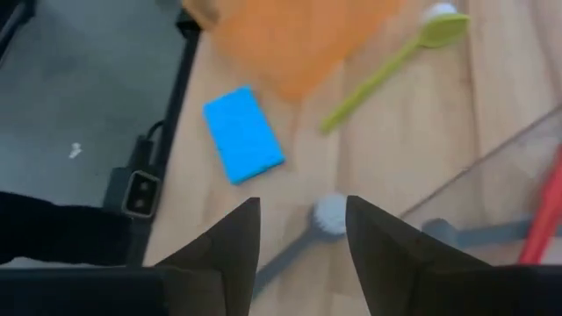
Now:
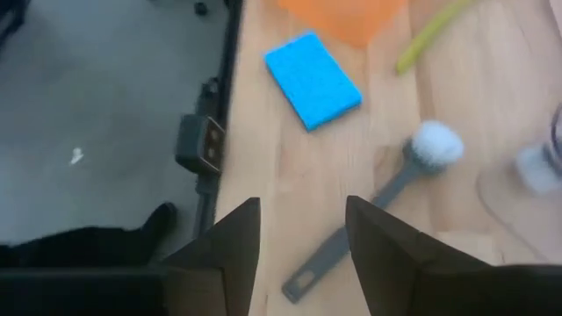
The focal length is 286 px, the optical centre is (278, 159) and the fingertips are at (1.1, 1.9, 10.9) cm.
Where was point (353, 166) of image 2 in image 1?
[268, 222]
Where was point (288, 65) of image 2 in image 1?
[222, 119]
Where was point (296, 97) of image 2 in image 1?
[225, 153]
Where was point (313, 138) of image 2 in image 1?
[240, 190]
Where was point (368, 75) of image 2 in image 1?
[296, 133]
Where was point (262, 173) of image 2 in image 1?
[190, 220]
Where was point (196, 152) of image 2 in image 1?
[121, 205]
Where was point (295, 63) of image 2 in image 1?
[229, 117]
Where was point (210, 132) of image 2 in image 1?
[139, 185]
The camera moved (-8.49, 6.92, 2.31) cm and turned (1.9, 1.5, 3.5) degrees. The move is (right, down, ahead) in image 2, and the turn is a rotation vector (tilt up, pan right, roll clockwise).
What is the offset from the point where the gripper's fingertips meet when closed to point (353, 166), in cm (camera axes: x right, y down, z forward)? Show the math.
Match in image 1: (268, 222)
Lens distortion: small
With the camera's turn undone = (268, 222) rotated by (-1.9, -1.5, -3.5) degrees = (265, 233)
Disparity in x = 265 − 353 = -88 px
Pixels from centre = 265 − 278 = -13 px
Depth = (focal length × move right − pixels from centre × move ahead) / disparity = (286 × (-8.49) − (-13) × 2.31) / (-88) = (-2428.14 − (-30.03)) / (-88) = -2398.11 / (-88) = 27.3 cm
Right of the camera = (x − centre x) × depth / focal length = (353 − 278) × 27.3 / 286 = 7.2 cm
Down from the camera = (y − centre y) × depth / focal length = (166 − 159) × 27.3 / 286 = 0.7 cm
From the fingertips = (right, down, depth) − fingertips = (7.2, 0.7, 27.3) − (1.1, 1.9, 10.9) = (6.1, -1.2, 16.4) cm
If I closed now, would that point be between the fingertips? no
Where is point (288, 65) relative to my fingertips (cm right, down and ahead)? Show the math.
Match in image 1: (222, 119)
Lens distortion: small
With the camera's turn undone = (222, 119) rotated by (-1.9, -1.5, -3.5) degrees = (212, 132)
Disparity in x = 212 − 288 = -76 px
Pixels from centre = 212 − 278 = -66 px
Depth = (focal length × move right − pixels from centre × move ahead) / disparity = (286 × (-8.49) − (-66) × 2.31) / (-76) = (-2428.14 − (-152.46)) / (-76) = -2275.68 / (-76) = 29.9 cm
Right of the camera = (x − centre x) × depth / focal length = (288 − 278) × 29.9 / 286 = 1.0 cm
Down from the camera = (y − centre y) × depth / focal length = (65 − 159) × 29.9 / 286 = -9.8 cm
From the fingertips = (right, down, depth) − fingertips = (1.0, -9.8, 29.9) − (1.1, 1.9, 10.9) = (-0.1, -11.7, 19.0) cm
If I closed now, would that point be between the fingertips? no
